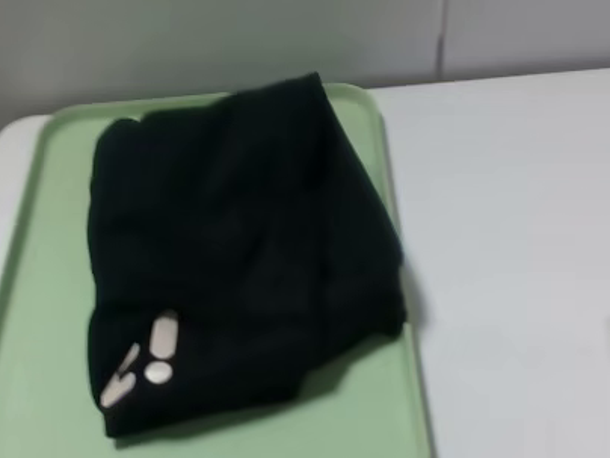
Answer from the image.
<question>In the real world, how wide is the cloth at (242, 225) (cm)?</question>
<answer>About 18.0 centimetres, judging by the image.</answer>
